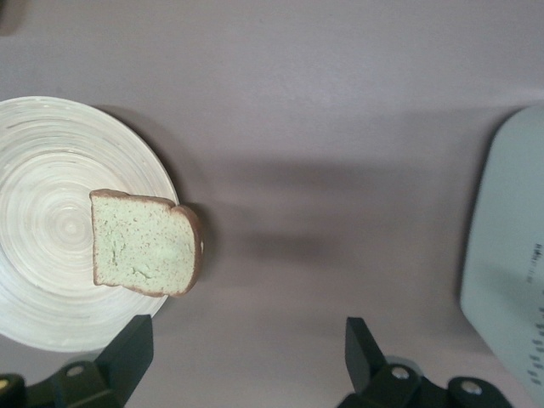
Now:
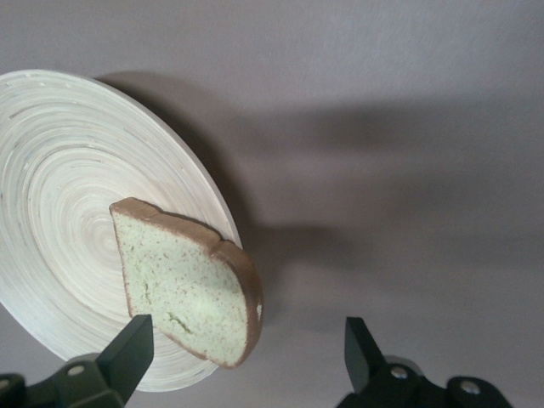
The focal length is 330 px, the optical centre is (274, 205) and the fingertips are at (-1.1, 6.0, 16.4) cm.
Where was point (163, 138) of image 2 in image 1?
[134, 141]
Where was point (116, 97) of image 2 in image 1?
[105, 116]
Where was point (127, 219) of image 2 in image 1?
[105, 199]
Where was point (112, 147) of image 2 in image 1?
[88, 151]
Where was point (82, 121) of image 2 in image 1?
[68, 133]
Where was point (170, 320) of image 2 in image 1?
[133, 273]
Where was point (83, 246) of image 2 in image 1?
[44, 233]
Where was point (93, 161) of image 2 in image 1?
[69, 162]
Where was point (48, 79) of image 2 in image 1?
[53, 103]
